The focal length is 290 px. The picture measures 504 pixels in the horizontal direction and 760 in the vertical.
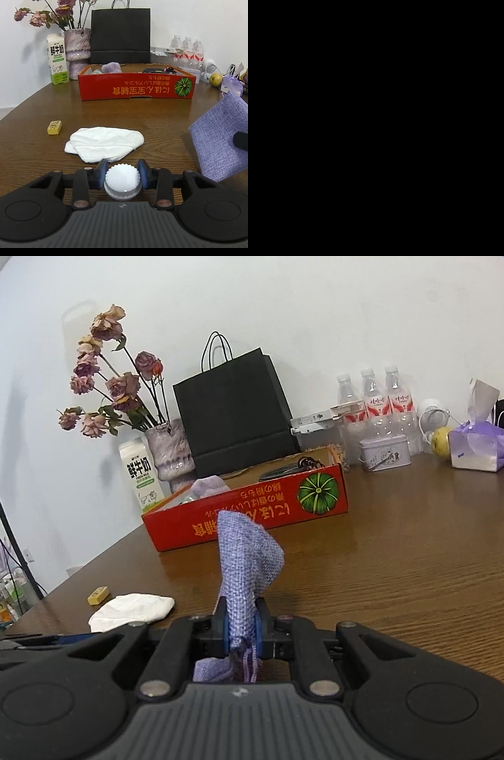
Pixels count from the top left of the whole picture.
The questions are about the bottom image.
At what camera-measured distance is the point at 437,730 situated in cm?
3.3

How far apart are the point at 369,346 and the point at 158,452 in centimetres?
60.8

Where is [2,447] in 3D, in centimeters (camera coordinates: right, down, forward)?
(-134.9, -37.7, 110.5)

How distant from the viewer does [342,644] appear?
7.8 cm

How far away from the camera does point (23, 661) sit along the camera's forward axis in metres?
0.105

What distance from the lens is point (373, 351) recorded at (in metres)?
0.599

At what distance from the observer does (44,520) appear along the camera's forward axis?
1.163m

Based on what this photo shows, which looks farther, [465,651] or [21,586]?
[21,586]

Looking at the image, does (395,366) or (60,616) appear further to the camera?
(395,366)

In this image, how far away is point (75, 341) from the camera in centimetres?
80.3

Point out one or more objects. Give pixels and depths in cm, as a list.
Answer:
- tin (384, 452): 55.5 cm
- purple woven pouch (246, 559): 12.7 cm
- purple tissue pack (479, 448): 37.7 cm

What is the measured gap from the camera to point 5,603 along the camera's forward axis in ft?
3.974

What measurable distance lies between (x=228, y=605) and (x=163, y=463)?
66.9cm

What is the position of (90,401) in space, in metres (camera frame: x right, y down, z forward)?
(-0.571, -0.397, 0.873)

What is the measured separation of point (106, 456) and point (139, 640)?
39.79 inches

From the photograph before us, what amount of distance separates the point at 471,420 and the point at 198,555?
529 millimetres

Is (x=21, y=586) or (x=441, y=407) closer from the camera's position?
(x=441, y=407)

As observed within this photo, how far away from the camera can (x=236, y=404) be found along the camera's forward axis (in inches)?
25.12
